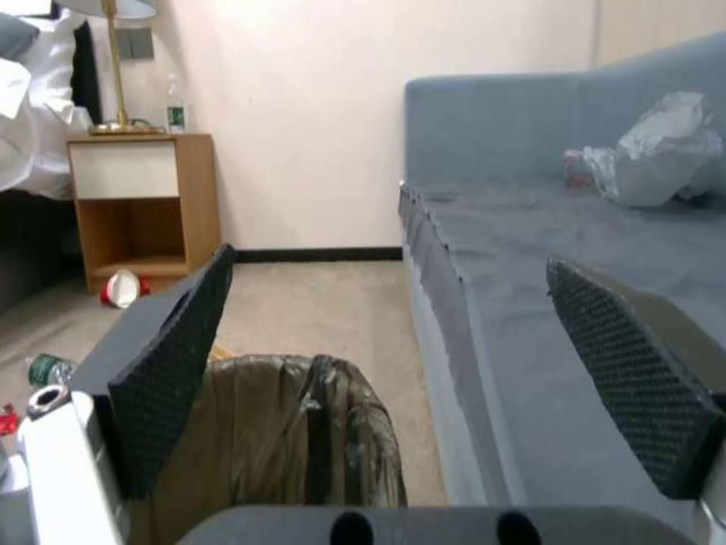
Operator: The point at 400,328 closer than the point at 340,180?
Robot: yes
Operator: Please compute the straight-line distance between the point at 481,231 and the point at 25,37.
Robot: roughly 1.51 m
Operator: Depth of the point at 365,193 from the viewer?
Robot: roughly 1.52 m
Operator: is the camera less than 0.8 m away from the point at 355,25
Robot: no
